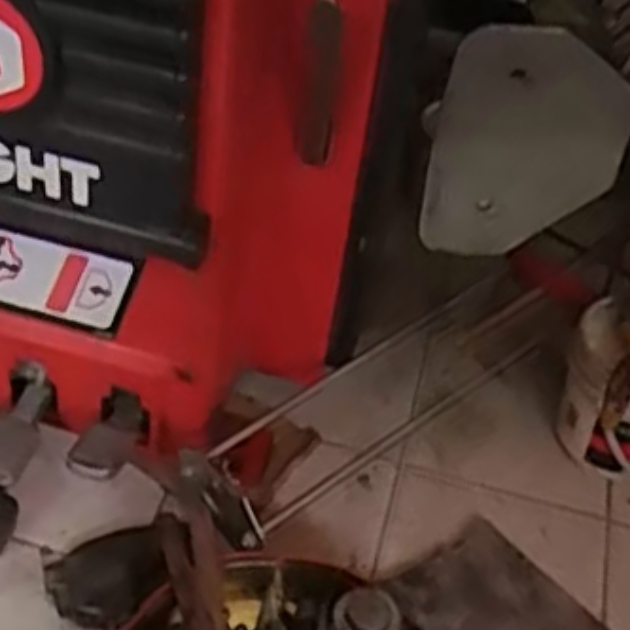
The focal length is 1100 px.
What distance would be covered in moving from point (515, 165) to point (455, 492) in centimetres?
30.9

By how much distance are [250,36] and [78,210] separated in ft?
0.605

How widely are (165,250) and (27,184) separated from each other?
0.116m

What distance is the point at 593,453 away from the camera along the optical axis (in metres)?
1.077

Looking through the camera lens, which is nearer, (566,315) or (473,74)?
(473,74)

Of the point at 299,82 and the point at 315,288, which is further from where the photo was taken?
the point at 315,288

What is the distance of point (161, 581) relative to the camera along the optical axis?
2.903 ft

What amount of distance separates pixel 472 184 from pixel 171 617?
45.1cm

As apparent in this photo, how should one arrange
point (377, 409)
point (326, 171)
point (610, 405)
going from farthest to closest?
point (377, 409), point (610, 405), point (326, 171)

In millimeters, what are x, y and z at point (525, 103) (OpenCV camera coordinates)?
(177, -179, 934)

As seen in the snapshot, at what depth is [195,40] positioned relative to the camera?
0.726 m

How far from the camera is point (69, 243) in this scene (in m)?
0.853

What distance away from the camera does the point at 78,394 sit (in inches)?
40.09

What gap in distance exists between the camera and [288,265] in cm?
94.7

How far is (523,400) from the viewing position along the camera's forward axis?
43.65 inches

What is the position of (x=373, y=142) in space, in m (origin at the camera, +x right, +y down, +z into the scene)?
(0.048, -0.141, 0.900)

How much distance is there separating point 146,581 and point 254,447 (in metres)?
0.177

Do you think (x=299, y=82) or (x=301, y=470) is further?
(x=301, y=470)

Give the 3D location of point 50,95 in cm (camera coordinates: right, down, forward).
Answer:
(-18.6, -15.4, 75.9)

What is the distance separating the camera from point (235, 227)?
89.7cm

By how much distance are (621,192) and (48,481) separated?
95.5 centimetres

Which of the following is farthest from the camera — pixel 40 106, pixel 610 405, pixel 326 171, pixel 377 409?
pixel 377 409

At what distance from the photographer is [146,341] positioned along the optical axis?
0.859 m
